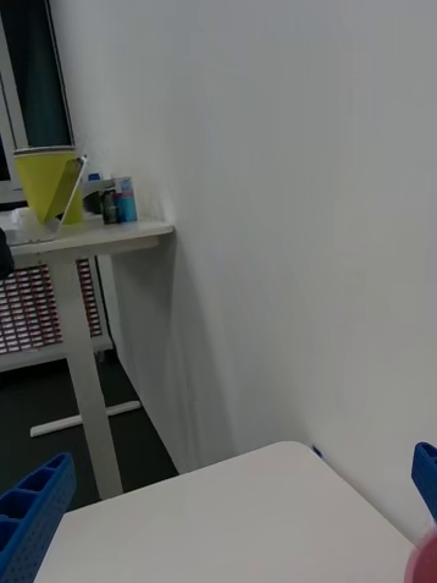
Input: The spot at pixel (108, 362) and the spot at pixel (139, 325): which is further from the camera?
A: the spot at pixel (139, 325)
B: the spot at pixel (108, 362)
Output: B: the spot at pixel (108, 362)
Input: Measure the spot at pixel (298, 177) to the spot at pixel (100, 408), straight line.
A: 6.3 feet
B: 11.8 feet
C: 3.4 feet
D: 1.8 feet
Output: C: 3.4 feet
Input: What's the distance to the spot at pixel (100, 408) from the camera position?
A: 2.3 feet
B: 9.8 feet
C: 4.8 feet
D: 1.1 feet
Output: C: 4.8 feet
